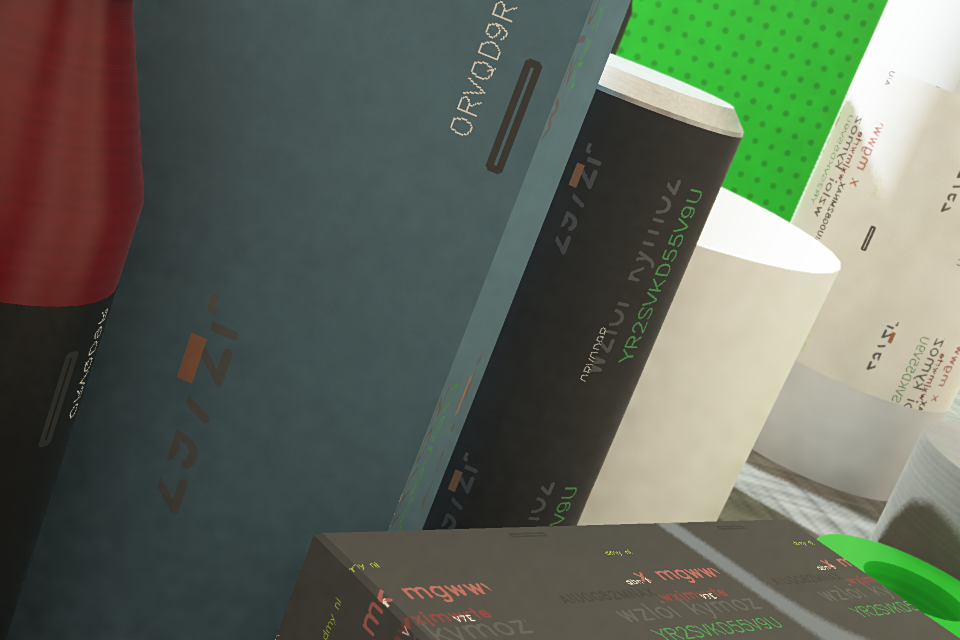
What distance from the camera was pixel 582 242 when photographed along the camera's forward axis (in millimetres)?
292

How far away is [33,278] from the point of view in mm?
194

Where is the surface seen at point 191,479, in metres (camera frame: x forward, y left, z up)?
(0.238, 0.048, -0.027)

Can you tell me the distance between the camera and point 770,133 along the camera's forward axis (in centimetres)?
276.7

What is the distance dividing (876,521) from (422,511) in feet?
0.988

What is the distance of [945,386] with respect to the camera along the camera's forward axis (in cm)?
55.4

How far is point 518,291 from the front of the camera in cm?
29.6

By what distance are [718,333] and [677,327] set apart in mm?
14

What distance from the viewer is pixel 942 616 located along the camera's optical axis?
42.7 centimetres

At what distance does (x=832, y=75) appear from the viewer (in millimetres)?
2741

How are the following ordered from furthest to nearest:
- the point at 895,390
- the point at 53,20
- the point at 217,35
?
the point at 895,390
the point at 217,35
the point at 53,20

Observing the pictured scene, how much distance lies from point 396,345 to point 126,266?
0.046 meters

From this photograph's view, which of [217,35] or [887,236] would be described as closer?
[217,35]

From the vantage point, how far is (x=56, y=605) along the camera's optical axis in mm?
247

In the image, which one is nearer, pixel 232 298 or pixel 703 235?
pixel 232 298

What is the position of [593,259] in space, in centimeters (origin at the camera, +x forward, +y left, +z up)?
(29.3, -2.3, 1.2)

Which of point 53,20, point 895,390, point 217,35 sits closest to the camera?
point 53,20

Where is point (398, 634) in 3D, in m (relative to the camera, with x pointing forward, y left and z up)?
(0.193, 0.011, -0.043)

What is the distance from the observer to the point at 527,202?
0.236m

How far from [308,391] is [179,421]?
0.076 ft

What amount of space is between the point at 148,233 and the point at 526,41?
0.069 metres
